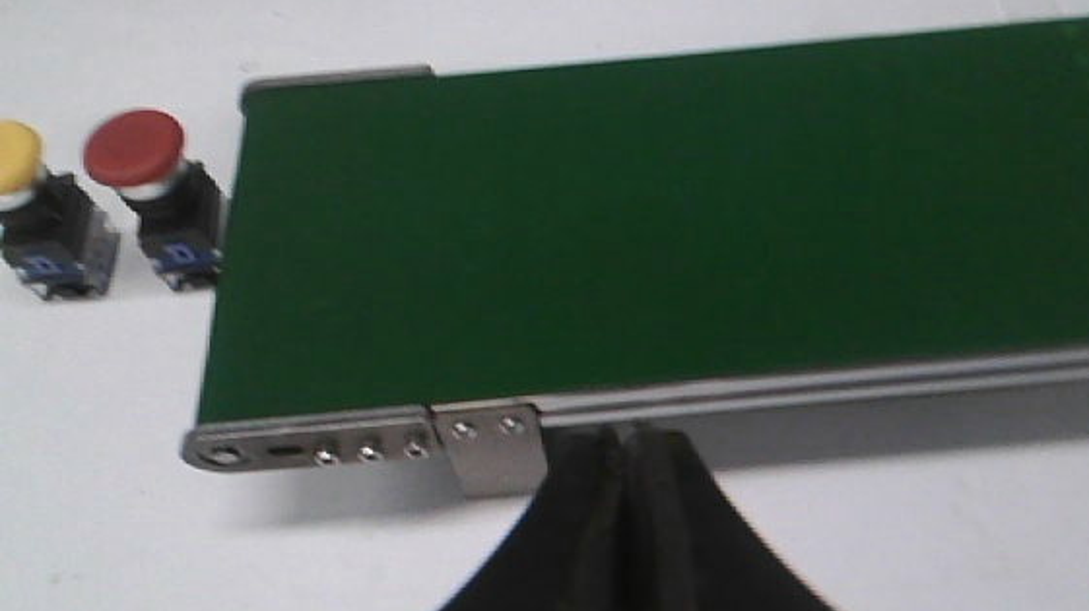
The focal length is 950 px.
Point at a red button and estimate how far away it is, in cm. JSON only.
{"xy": [142, 150], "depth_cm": 37.1}
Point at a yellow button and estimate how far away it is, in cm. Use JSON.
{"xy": [16, 158], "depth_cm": 37.1}
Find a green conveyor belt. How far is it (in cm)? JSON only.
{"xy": [738, 204], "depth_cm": 35.3}
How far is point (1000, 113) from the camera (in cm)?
37.4
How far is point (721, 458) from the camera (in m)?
0.375
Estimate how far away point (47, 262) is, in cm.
40.3
